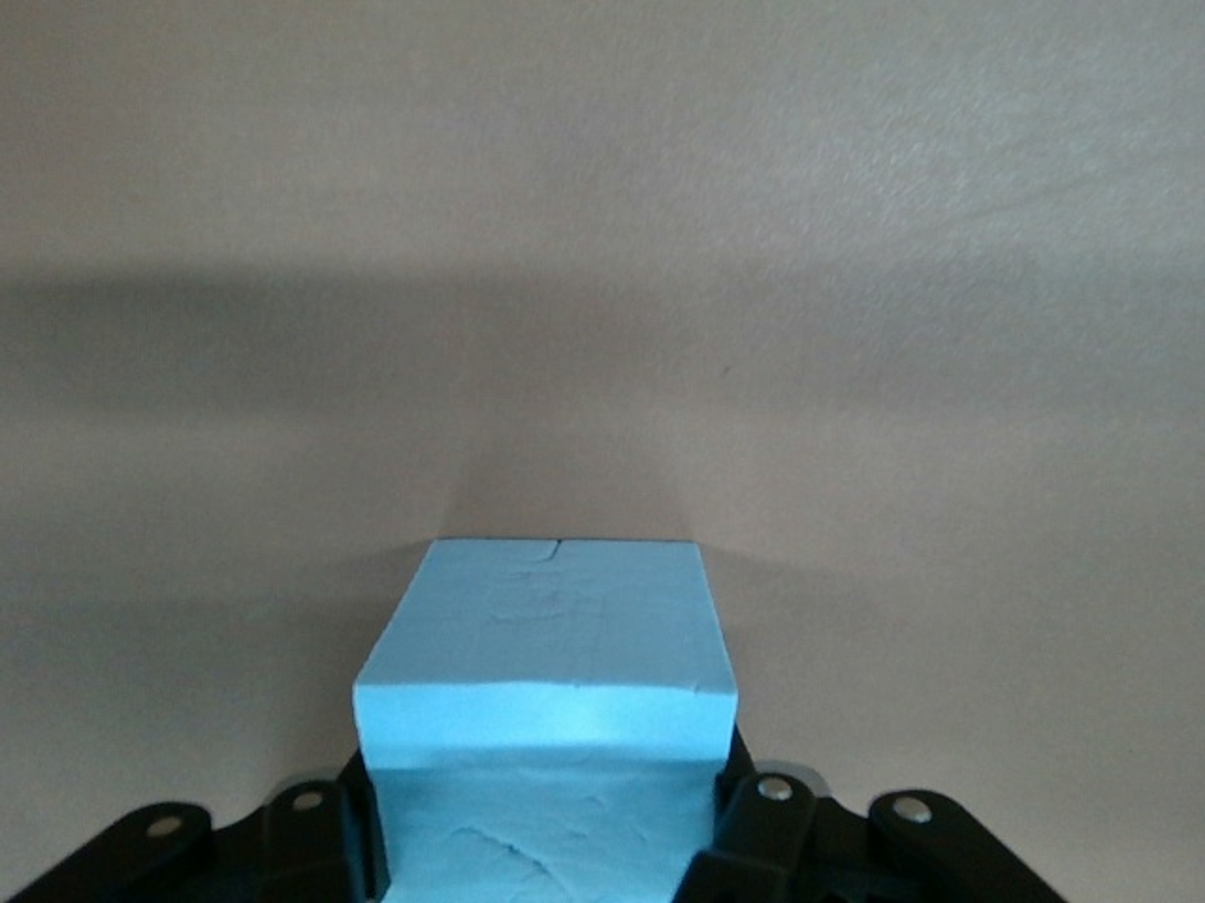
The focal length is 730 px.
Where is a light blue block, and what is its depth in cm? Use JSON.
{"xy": [546, 687], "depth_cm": 11.7}
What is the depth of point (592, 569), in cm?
15.4
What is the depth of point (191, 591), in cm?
16.9
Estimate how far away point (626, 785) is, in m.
0.122
